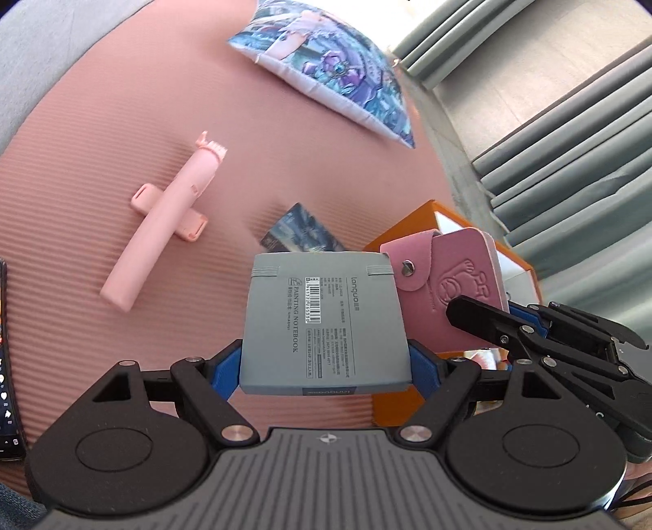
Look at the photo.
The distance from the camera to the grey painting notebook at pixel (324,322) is 14 cm.
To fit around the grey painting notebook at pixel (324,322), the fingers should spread 8 cm.
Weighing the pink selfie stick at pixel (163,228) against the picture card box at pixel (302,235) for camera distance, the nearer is the pink selfie stick.
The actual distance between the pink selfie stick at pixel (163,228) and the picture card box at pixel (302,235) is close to 14 cm.
